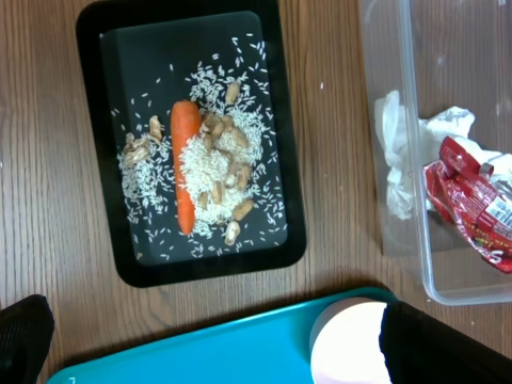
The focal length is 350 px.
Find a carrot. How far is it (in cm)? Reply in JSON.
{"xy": [187, 122], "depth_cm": 33.0}
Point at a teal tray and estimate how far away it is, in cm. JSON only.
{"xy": [251, 350], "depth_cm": 38.1}
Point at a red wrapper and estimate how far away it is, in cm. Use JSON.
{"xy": [468, 202], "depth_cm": 30.2}
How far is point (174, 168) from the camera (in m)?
0.342
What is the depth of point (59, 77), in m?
0.354
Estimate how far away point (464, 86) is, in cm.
36.3
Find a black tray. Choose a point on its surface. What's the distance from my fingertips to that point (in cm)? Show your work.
Where the fingertips would meet: at (214, 315), depth ≈ 9.5 cm
Black tray: at (106, 16), depth ≈ 34.4 cm
Ahead = object depth - fingertip depth = 34.4 - 9.5 = 24.9 cm
Right of the fingertips ≈ -11.1 cm
Down from the fingertips ≈ -21.0 cm
Distance = √(ahead² + right² + down²) = √(24.9² + (-11.1)² + (-21.0)²) = 34.4 cm
